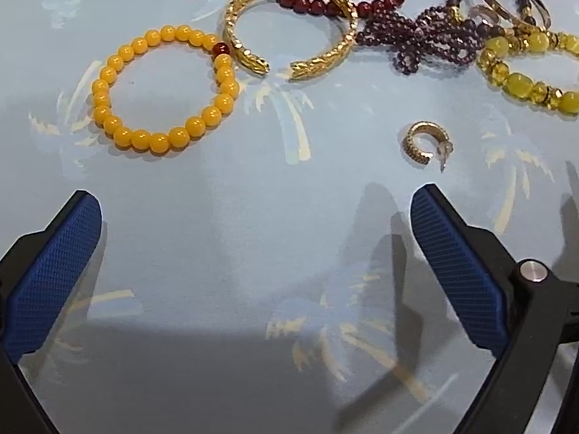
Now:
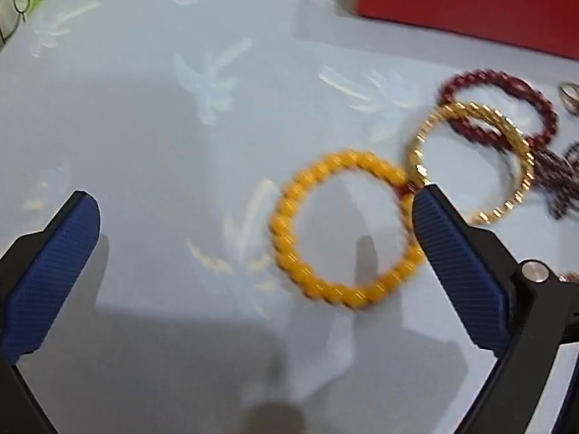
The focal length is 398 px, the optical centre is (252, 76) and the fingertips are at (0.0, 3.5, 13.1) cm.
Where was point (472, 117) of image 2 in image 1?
out of view
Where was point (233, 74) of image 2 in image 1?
out of view
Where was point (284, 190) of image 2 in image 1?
[106, 63]
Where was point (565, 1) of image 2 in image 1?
out of view
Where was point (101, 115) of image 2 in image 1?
out of view
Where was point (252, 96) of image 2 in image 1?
[96, 4]
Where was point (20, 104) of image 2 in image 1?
out of view
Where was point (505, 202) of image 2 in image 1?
[327, 53]
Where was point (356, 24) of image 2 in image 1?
out of view
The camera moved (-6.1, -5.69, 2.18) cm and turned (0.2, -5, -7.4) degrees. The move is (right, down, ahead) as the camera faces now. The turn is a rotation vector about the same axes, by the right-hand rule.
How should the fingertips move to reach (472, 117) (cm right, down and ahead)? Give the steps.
In image 1: out of view, so can't triangulate
Estimated depth ≈ 16.8 cm
Right of the camera ≈ 10.5 cm
Down from the camera ≈ 2.0 cm
From the fingertips = (right, down, depth) − fingertips = (10.5, 2.0, 16.8) − (0.0, 3.5, 13.1) = (10.5, -1.5, 3.7) cm
Would closing now pinch that exact spot? no
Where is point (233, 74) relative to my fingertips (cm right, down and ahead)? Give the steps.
In image 1: out of view, so can't triangulate
Estimated depth ≈ 19.4 cm
Right of the camera = (x − centre x) × depth ÷ focal length = (233 − 252) × 19.4 ÷ 398 = -0.9 cm
Down from the camera = (y − centre y) × depth ÷ focal length = (74 − 76) × 19.4 ÷ 398 = -0.1 cm
From the fingertips = (right, down, depth) − fingertips = (-0.9, -0.1, 19.4) − (0.0, 3.5, 13.1) = (-0.9, -3.6, 6.3) cm
Would closing now pinch that exact spot? no
